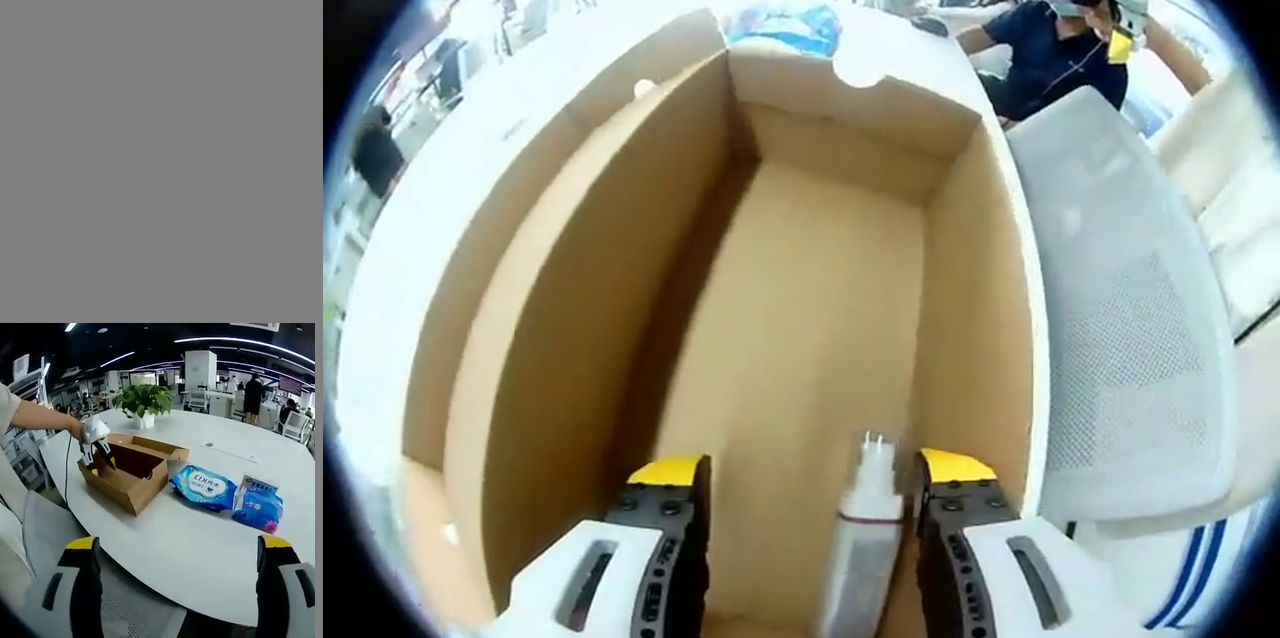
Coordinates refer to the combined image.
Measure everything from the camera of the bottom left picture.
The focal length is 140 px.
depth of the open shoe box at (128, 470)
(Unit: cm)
51
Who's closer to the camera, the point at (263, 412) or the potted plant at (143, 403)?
potted plant at (143, 403)
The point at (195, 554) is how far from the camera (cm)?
26
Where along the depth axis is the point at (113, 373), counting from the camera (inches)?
187
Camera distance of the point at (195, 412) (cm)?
318
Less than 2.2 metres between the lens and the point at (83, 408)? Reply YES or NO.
NO
